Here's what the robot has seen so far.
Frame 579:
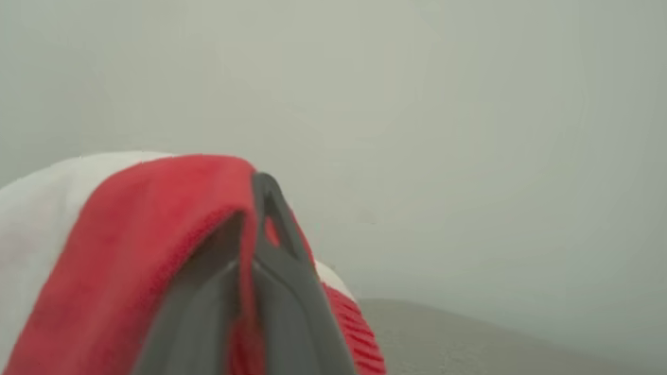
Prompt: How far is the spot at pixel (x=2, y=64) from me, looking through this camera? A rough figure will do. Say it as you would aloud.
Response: fifty-seven centimetres

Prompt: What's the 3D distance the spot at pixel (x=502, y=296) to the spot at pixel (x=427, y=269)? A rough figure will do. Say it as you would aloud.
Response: ten centimetres

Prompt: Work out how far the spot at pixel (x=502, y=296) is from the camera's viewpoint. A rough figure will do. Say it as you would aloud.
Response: sixty-three centimetres

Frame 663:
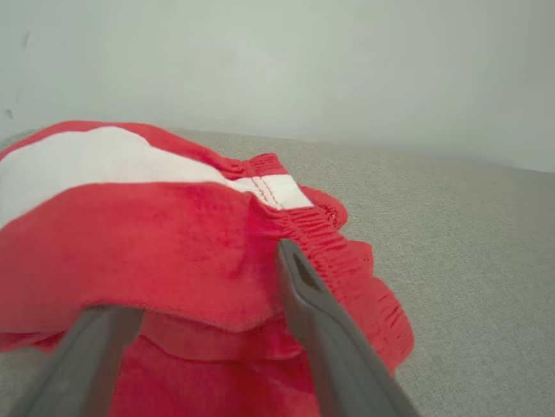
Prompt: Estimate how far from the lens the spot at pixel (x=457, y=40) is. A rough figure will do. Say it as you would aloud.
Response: forty-four centimetres

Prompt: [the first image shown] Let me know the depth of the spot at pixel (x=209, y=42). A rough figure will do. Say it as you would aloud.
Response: fifty-four centimetres

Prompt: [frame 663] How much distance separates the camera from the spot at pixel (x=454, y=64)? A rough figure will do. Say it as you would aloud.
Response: forty-seven centimetres

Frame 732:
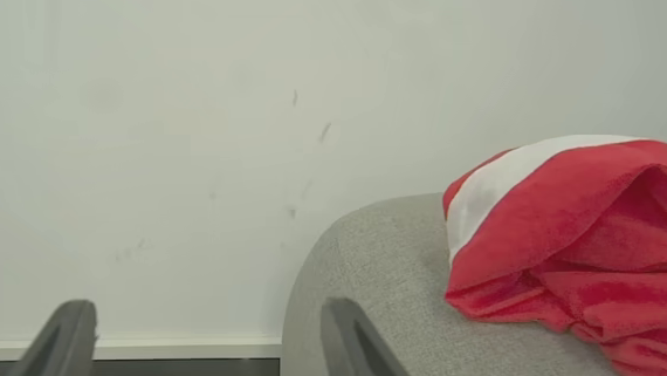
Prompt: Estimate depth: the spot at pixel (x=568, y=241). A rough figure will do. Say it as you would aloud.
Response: thirty centimetres

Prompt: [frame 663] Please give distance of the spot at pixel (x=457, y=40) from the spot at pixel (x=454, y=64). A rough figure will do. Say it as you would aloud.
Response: three centimetres

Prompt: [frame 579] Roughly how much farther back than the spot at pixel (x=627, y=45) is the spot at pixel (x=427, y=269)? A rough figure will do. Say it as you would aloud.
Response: twelve centimetres

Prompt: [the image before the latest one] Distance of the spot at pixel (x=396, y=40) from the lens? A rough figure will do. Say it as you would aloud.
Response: forty-two centimetres

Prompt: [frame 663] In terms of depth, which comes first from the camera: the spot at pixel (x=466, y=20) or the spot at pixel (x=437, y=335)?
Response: the spot at pixel (x=437, y=335)

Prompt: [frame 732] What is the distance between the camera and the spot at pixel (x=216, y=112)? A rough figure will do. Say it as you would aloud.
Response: sixty centimetres

